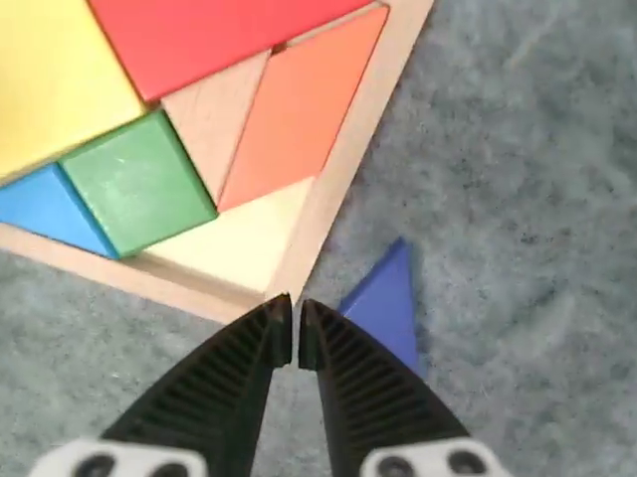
So how far away from us is the spot at <549, 21> in this picture (centimetres)? Number only.
=> 12.6
need distance the spot at <468, 275> to the spot at <549, 21>
In centimetres, please. Number only.
=> 8.1
Determine the distance from the spot at <66, 67> to the spot at <500, 30>. In centimetres, please. Number only.
=> 12.1
I'd like the distance from the camera to the spot at <606, 153>. In centimetres, please. Number only.
=> 14.0
